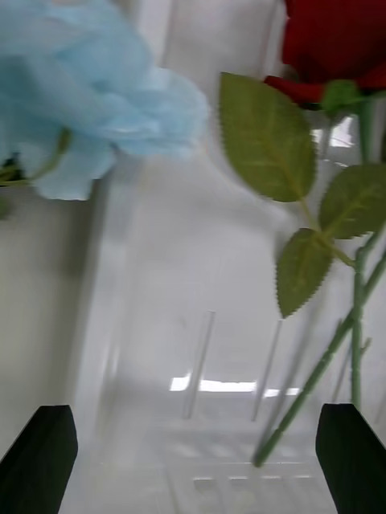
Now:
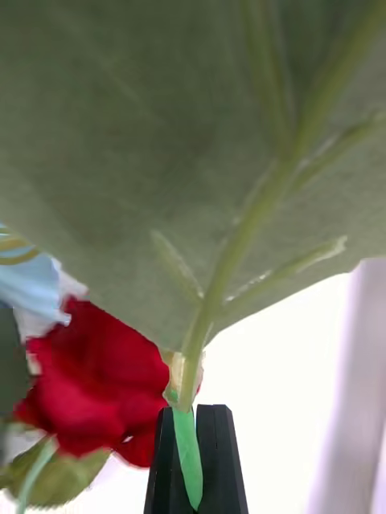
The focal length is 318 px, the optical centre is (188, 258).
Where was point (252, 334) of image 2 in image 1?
out of view
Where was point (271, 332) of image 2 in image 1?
out of view
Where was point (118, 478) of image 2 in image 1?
out of view
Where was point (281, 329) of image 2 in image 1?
out of view
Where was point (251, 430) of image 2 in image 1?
out of view
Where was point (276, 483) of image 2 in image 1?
out of view
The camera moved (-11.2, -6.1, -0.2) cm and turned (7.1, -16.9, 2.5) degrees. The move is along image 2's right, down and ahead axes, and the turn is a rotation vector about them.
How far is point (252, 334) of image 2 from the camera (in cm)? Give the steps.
Same point in image 1: out of view, so can't triangulate
Estimated depth: about 19.3 cm
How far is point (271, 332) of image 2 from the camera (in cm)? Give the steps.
Same point in image 1: out of view, so can't triangulate
Estimated depth: about 19.2 cm
